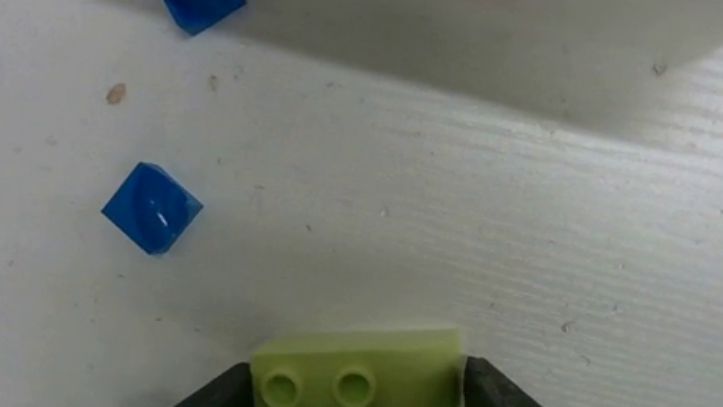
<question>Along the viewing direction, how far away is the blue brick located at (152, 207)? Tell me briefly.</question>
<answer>I'd say 15 cm.</answer>
